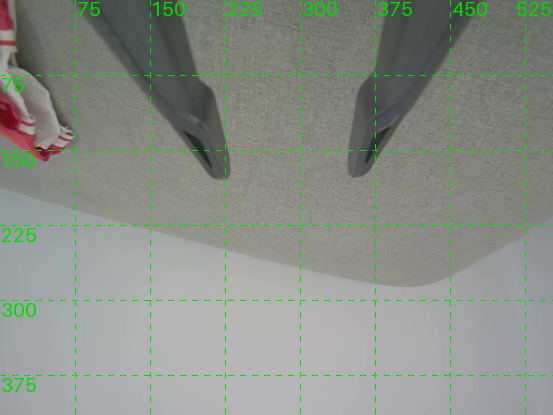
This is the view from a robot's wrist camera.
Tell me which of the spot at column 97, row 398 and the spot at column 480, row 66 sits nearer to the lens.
the spot at column 480, row 66
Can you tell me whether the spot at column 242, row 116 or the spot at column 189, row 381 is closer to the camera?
the spot at column 242, row 116
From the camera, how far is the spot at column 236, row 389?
~21.4in
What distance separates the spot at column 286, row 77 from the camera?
~8.7in
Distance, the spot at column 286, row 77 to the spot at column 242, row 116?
~2.0in
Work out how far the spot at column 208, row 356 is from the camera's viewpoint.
~22.5in
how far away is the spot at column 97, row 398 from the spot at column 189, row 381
~6.4in
